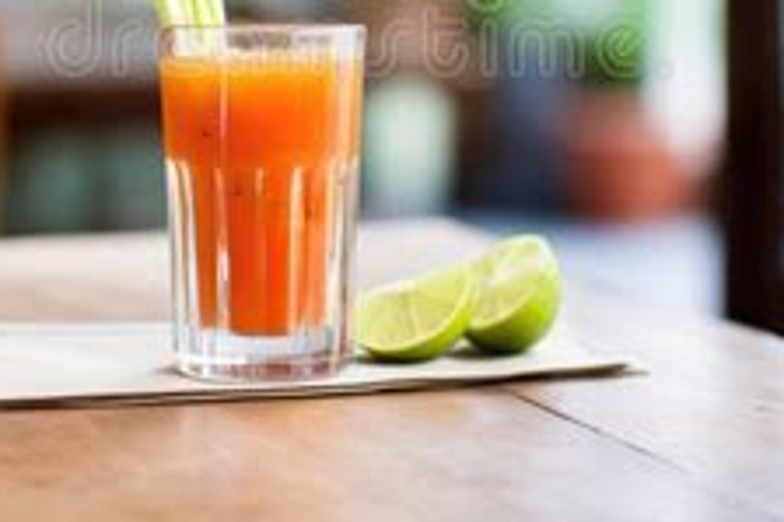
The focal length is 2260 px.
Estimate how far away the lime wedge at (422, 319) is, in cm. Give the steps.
Endpoints: (351, 338), (476, 300)
Actual size ~ 6.7 cm
Size in the image = sqrt((476 - 351)**2 + (338 - 300)**2) = 131 px
Distance from the camera = focal length * actual size / size in the image = 2260 * 6.7 / 131 = 115.6 cm
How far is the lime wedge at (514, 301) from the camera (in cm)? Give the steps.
Endpoints: (514, 236), (514, 354)
Actual size ~ 6.0 cm
Size in the image = 354 - 236 = 118 px
Distance from the camera = focal length * actual size / size in the image = 2260 * 6.0 / 118 = 114.9 cm
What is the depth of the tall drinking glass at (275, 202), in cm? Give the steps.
Endpoints: (262, 26), (262, 380)
Actual size ~ 17.4 cm
Size in the image = 380 - 26 = 354 px
Distance from the camera = focal length * actual size / size in the image = 2260 * 17.4 / 354 = 111.1 cm
